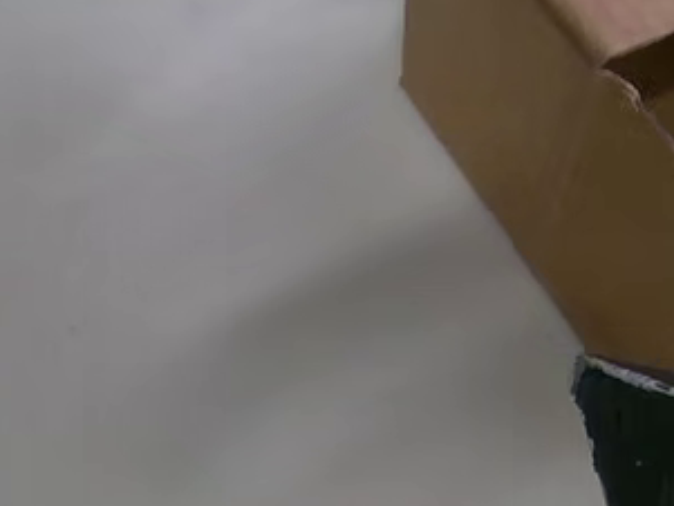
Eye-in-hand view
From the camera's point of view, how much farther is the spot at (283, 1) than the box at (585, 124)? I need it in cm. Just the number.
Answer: 7.7
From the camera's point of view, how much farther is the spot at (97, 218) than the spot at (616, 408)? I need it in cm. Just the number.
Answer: 11.4
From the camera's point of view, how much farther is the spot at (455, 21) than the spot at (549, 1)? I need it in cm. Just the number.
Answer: 3.3
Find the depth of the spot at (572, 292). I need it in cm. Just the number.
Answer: 19.9
